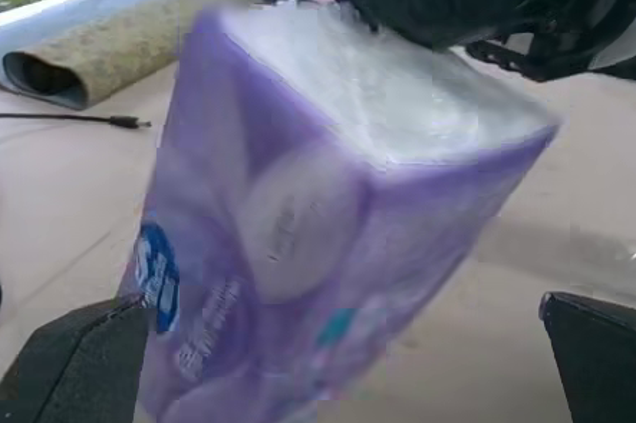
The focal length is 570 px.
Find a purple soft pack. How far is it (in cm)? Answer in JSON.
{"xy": [338, 159], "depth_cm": 10.5}
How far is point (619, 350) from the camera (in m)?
0.078
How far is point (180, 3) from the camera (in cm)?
58.0
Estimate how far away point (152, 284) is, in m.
0.160
